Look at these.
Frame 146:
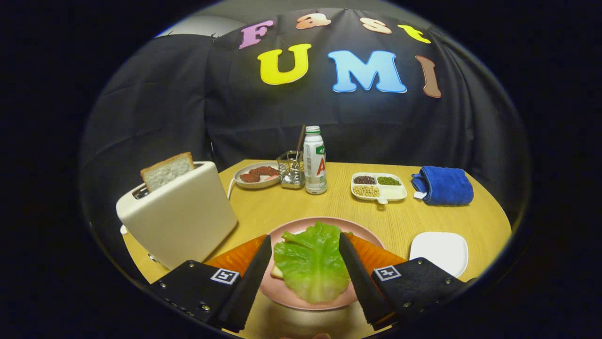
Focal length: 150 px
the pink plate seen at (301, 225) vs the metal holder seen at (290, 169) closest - the pink plate
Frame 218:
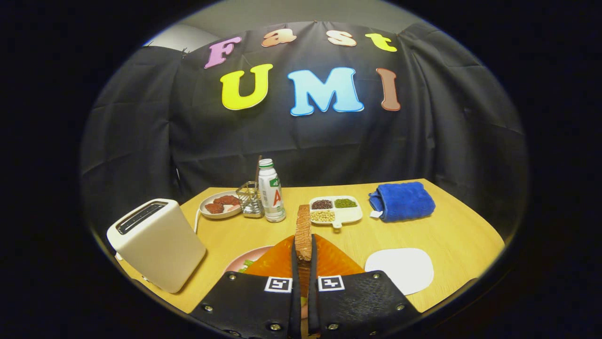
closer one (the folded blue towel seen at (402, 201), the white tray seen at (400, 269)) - the white tray
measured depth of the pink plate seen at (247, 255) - 25.5 centimetres
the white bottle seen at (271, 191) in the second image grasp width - 6.2 centimetres
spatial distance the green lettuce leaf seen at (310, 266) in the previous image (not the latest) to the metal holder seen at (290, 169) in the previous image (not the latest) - 32.5 centimetres
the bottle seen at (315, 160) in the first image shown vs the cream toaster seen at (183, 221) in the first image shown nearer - the cream toaster
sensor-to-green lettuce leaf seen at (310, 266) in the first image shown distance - 17.3 centimetres
